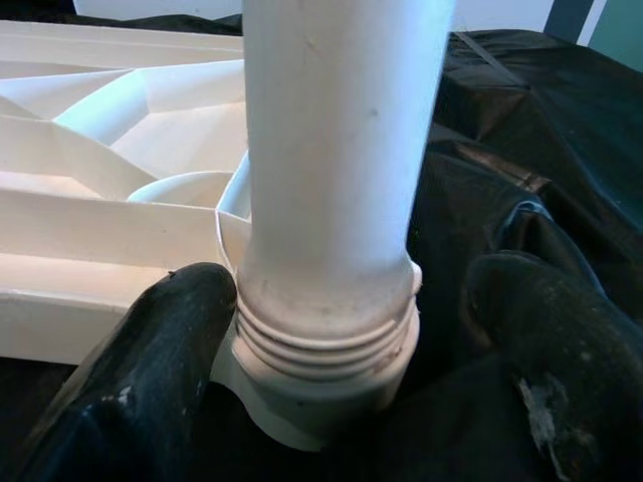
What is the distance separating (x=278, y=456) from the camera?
95mm

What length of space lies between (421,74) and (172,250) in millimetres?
95

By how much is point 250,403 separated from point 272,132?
0.212 feet

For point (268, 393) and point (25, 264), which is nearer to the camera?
point (268, 393)

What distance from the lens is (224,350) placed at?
96 mm

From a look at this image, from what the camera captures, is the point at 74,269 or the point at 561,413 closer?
the point at 561,413

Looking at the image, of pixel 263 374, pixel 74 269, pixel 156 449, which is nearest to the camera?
pixel 156 449

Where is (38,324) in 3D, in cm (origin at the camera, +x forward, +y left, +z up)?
(10.3, 7.3, -2.3)

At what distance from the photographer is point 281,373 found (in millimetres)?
82

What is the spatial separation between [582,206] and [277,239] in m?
0.166

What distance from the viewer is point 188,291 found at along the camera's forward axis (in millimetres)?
76

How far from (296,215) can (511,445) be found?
58 millimetres

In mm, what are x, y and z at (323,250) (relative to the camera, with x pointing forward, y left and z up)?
(71, 0, -3)

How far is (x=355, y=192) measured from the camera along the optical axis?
0.065 meters

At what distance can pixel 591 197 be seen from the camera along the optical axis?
188 mm

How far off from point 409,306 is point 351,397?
0.023m

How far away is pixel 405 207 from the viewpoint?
77 millimetres

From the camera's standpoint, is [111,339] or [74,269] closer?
[111,339]

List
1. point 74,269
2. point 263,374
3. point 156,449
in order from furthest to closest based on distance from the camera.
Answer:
point 74,269
point 263,374
point 156,449

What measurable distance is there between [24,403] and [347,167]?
0.355 ft

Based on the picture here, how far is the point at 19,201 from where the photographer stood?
0.130 metres

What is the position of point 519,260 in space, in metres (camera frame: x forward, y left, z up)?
(0.083, -0.041, -0.005)

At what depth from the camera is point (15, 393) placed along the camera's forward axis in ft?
0.352
